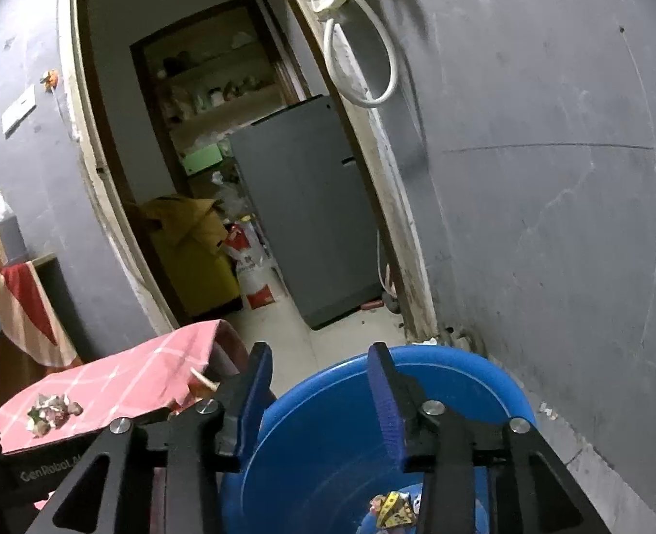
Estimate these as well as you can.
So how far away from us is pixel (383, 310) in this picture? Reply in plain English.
119.1 cm or so.
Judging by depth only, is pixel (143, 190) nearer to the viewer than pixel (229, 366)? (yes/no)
no
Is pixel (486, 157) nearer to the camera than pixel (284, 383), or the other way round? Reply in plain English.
pixel (486, 157)
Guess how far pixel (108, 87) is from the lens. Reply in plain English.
I'd estimate 133.7 cm.
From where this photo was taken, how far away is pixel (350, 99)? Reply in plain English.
Pixel (350, 99) sits about 55.6 cm away.
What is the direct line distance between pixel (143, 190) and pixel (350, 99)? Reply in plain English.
That's roughly 164.6 cm.
